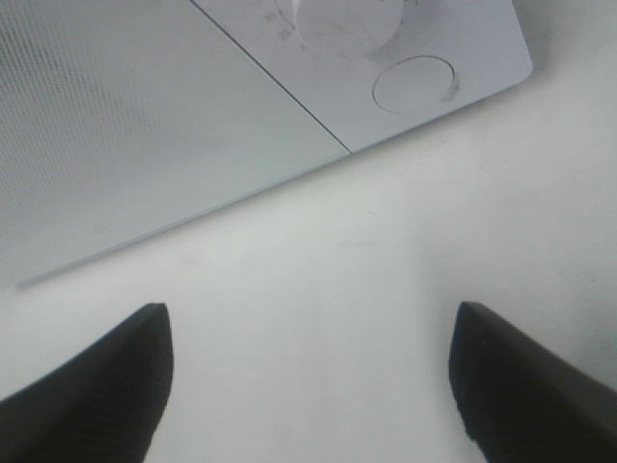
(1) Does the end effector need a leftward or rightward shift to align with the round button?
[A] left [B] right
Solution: [B]
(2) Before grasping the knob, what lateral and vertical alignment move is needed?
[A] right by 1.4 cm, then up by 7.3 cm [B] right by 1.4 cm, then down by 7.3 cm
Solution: [A]
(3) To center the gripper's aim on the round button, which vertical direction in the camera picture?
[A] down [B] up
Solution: [B]
